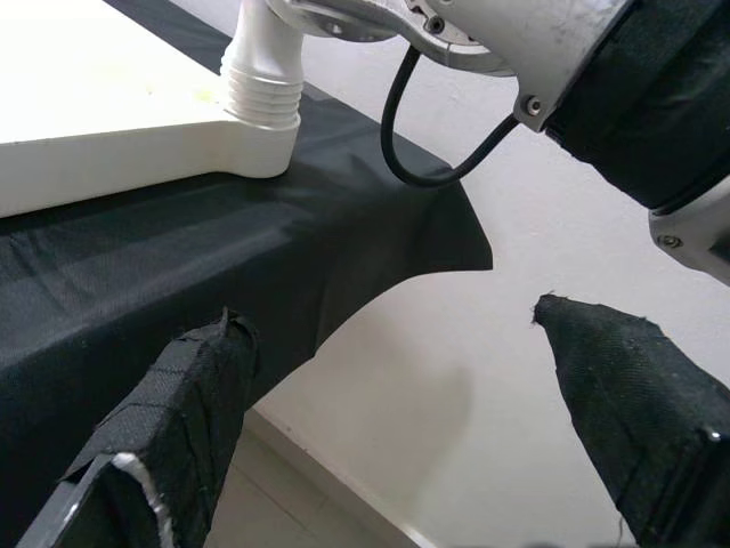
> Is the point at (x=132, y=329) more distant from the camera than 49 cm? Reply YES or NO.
NO
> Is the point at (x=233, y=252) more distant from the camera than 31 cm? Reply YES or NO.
NO
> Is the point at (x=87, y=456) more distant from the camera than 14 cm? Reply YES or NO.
NO
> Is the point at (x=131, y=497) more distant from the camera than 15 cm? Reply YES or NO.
NO
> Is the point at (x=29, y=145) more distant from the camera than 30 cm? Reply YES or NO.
NO
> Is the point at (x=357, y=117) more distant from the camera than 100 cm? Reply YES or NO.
NO
